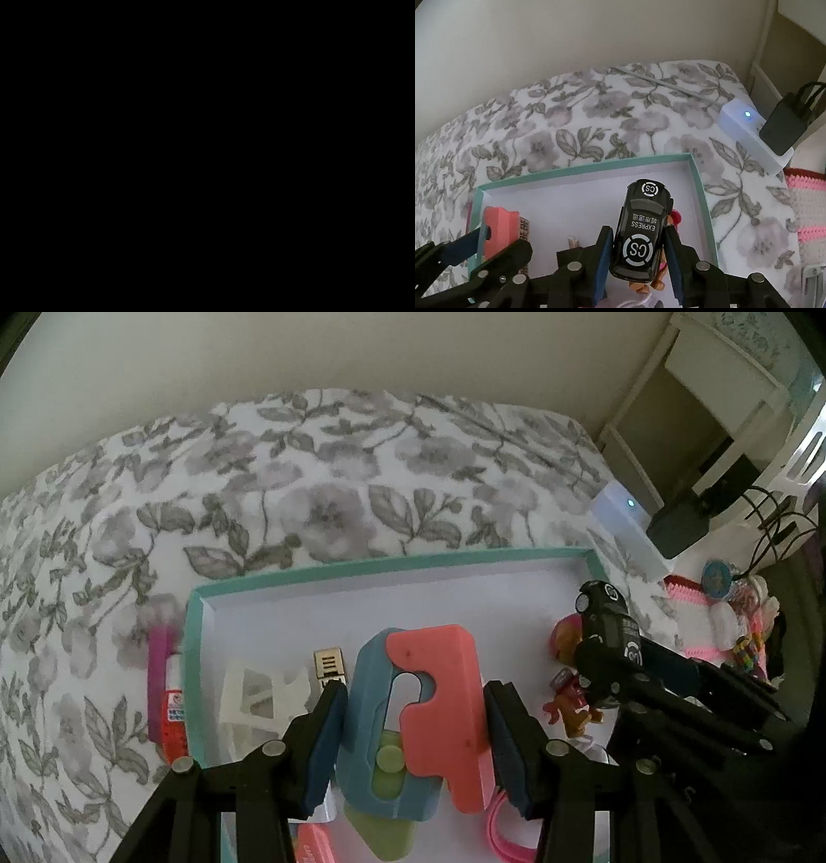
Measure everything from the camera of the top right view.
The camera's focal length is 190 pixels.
[request] Not the length, the width: how wide is the black toy car at (x=640, y=229)?
[reply] 2.8 centimeters
